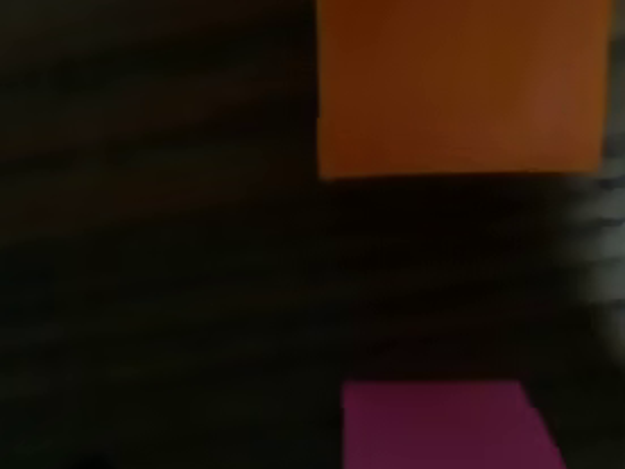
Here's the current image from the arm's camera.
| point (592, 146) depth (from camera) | 6 cm |
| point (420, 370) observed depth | 10 cm |
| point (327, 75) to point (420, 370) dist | 5 cm |
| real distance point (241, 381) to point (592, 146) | 6 cm |
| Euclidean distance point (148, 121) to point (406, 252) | 4 cm |
